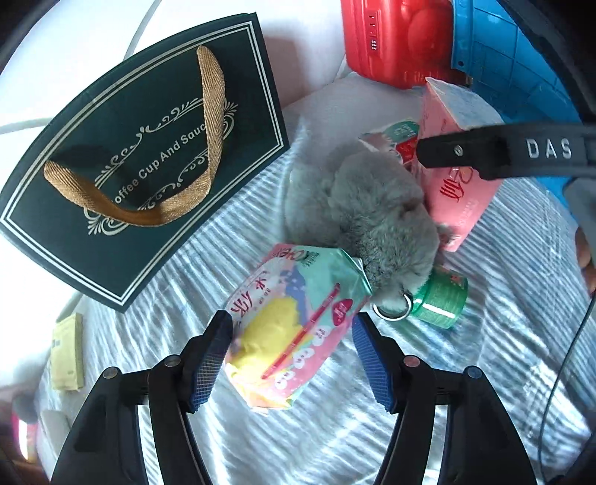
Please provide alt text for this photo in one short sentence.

A robotic gripper is positioned over a colourful packet among assorted items on a striped fabric surface.

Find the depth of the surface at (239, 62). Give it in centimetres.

14.6 centimetres

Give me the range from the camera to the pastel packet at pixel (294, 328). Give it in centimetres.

9.8 centimetres

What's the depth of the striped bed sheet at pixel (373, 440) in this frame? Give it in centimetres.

11.2 centimetres

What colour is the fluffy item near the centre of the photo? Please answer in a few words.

Grey.

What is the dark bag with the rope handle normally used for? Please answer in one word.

Carrying.

